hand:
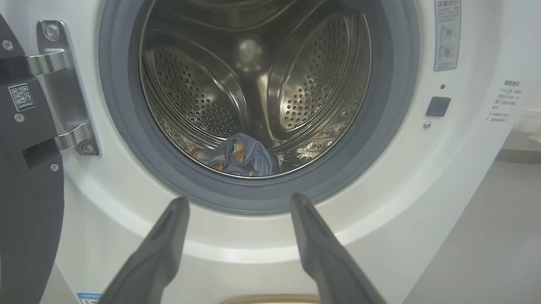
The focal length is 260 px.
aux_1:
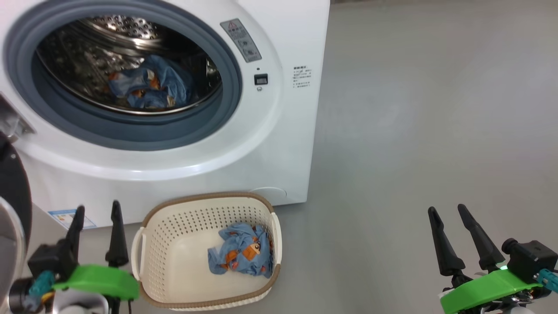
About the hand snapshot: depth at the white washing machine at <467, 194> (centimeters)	35
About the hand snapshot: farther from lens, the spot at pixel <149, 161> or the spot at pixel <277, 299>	spot at pixel <277, 299>
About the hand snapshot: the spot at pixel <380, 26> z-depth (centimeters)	27
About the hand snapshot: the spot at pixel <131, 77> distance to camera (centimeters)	27
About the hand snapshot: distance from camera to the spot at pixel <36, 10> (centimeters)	22
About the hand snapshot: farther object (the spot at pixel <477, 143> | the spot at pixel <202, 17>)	spot at pixel <202, 17>
